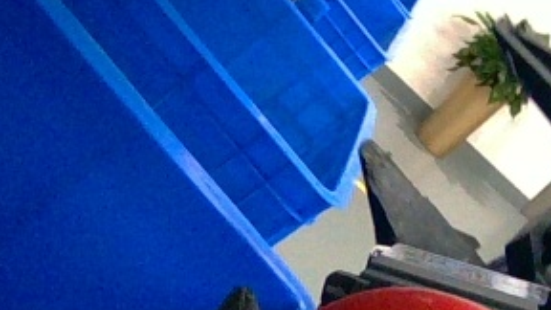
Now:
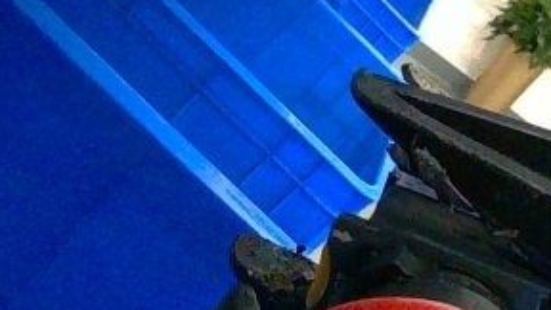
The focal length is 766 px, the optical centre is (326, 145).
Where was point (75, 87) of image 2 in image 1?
[70, 66]
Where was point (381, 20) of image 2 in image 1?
[352, 38]
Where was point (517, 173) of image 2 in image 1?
moved
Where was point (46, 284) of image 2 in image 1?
[19, 249]
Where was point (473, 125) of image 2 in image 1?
moved
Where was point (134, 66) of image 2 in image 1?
[119, 54]
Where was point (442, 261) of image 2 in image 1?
moved
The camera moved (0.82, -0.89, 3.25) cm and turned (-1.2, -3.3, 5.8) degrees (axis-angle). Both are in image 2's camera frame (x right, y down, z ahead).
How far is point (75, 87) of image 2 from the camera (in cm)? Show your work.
Same point in image 1: (70, 66)
Lens distortion: small
Without the rotation = (70, 66) rotated by (1.2, 3.3, -5.8) degrees = (110, 75)
Disparity in x = 110 - 75 = 35 px
Pixels from centre = 110 - 326 = -216 px
Depth = (focal length * move right - pixels from centre * move ahead) / disparity = (766 * 0.82 - (-216) * 3.25) / 35 = (628.12 - (-702)) / 35 = 1330.12 / 35 = 38.0 cm
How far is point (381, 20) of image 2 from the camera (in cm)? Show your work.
Same point in image 1: (352, 38)
Lens distortion: small
Without the rotation = (352, 38) rotated by (1.2, 3.3, -5.8) degrees = (385, 17)
Disparity in x = 385 - 381 = 4 px, too small to triangulate
Depth by eye ~ 110.6 cm
